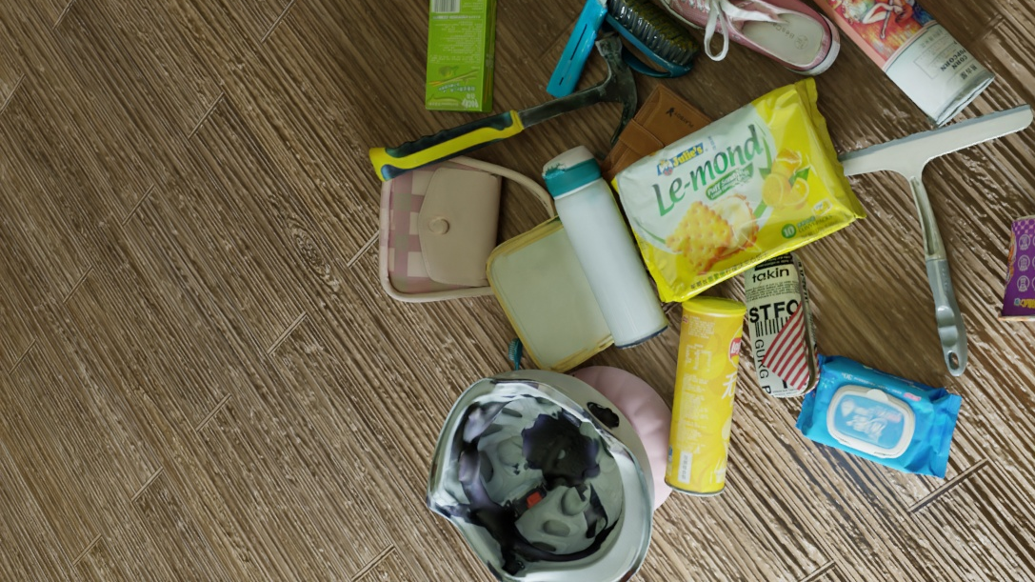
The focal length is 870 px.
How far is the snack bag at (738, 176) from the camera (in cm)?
92.2
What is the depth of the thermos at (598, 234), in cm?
97.2
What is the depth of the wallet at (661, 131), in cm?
99.0
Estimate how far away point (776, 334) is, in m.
0.895
